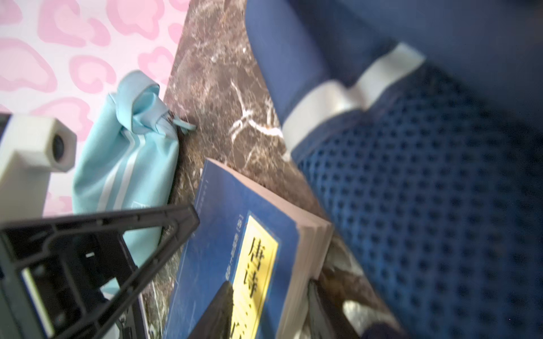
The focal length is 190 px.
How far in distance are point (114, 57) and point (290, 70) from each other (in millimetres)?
403

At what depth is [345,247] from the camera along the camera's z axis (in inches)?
3.59

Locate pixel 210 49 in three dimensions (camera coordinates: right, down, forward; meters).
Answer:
(-0.068, -0.129, 0.219)

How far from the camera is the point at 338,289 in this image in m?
0.091

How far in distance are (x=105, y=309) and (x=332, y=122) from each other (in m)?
0.122

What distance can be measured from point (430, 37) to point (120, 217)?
14.3 cm

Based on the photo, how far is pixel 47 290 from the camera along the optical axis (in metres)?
0.082

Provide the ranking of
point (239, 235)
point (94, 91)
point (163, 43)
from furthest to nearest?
point (163, 43) → point (94, 91) → point (239, 235)

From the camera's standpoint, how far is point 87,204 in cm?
20.2

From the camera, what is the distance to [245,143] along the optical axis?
154 mm

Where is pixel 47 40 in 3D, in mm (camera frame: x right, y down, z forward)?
(-322, -176, 277)

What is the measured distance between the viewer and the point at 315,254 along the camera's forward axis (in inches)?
3.52

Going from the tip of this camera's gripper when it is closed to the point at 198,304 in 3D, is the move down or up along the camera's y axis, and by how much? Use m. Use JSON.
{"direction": "down", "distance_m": 0.048}

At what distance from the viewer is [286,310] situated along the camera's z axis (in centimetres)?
8.5

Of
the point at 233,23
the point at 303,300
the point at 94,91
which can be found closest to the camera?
the point at 303,300

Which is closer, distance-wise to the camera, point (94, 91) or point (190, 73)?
point (190, 73)

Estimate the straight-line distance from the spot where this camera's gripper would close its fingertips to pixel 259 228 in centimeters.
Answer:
2.3

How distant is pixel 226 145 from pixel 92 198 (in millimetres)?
162

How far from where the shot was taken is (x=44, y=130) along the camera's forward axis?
12.6 cm

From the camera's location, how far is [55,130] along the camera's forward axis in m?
0.131

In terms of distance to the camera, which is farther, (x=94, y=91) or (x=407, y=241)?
(x=94, y=91)

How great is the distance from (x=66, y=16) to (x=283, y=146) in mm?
393

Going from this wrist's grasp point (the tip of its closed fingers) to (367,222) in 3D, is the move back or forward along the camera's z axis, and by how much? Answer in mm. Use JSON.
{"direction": "back", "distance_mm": 47}

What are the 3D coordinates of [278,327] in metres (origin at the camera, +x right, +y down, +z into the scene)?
(0.004, 0.066, 0.085)

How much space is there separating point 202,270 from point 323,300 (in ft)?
0.357

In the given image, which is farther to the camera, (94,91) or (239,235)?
(94,91)

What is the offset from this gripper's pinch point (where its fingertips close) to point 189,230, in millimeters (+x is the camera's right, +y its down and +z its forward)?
(-49, -15, 24)
